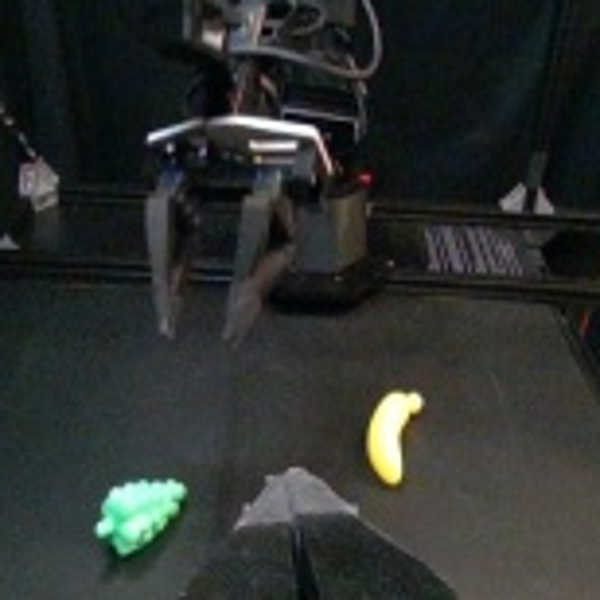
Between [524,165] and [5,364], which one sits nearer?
[5,364]

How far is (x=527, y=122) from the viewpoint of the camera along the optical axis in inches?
40.78

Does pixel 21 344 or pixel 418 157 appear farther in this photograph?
pixel 418 157

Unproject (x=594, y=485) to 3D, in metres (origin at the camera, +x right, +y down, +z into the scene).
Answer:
(0.295, 0.140, 0.614)

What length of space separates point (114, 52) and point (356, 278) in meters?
0.510

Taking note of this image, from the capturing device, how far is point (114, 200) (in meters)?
1.045

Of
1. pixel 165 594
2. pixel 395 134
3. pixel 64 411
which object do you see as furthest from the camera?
pixel 395 134

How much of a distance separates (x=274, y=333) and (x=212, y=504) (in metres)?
0.247

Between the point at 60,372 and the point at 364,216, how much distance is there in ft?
1.422

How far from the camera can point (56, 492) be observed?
0.590 m

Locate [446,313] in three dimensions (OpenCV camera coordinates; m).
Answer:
(0.195, 0.015, 0.829)

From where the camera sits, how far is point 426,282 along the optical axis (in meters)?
0.867

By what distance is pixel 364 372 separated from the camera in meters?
0.737

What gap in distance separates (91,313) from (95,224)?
21.2 centimetres

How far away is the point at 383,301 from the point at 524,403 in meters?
0.222

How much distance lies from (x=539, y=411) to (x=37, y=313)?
0.653 meters

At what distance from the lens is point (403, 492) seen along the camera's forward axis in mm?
602

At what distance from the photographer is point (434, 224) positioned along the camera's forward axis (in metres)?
1.013

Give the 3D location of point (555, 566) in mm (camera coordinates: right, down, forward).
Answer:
(229, 180, 544)

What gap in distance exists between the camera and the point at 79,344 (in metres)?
0.774

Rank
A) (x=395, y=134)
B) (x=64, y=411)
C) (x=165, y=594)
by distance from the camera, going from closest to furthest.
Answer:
(x=165, y=594), (x=64, y=411), (x=395, y=134)

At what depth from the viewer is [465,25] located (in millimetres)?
982

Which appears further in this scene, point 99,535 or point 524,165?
point 524,165
